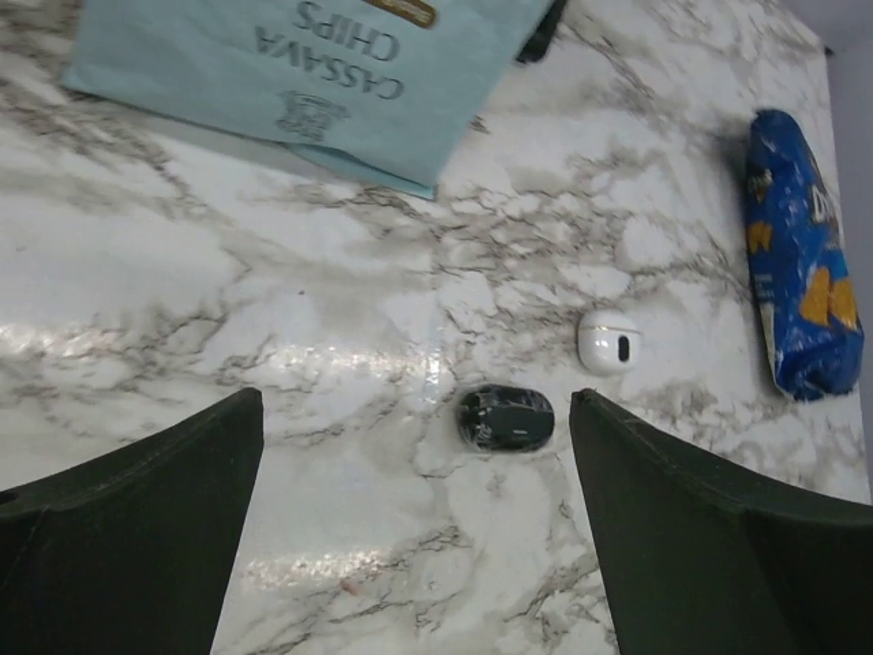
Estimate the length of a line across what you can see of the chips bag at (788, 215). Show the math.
Physical size ≈ 27.5 cm
Edges: (766, 111), (826, 394)
Apparent size = √((826 − 766)² + (394 − 111)²) = 289 px
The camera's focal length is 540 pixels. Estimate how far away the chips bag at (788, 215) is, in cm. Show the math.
Distance from the camera = focal length × physical size / apparent size = 540 × 27.5 / 289 = 51.4 cm
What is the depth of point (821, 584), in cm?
5.4
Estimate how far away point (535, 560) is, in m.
0.341
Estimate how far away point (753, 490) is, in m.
0.078
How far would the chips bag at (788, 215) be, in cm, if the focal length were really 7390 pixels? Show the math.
Distance from the camera = focal length × physical size / apparent size = 7390 × 27.5 / 289 = 703.2 cm
